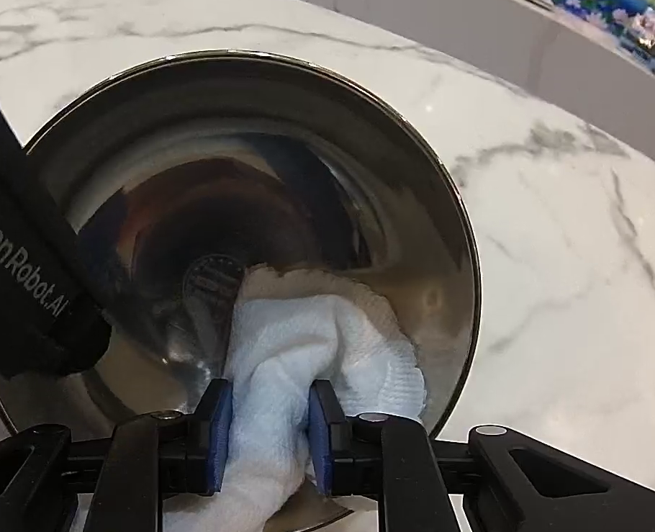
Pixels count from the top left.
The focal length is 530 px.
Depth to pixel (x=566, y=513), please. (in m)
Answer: Its depth is about 0.063 m.
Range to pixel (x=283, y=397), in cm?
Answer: I'd say 13.5 cm.
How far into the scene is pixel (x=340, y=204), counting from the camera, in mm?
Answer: Roughly 137 mm from the viewpoint.
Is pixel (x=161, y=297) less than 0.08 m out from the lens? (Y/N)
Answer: N
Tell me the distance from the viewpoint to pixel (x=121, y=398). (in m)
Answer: Somewhere near 0.131 m.
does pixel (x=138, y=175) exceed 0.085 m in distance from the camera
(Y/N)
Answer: Y
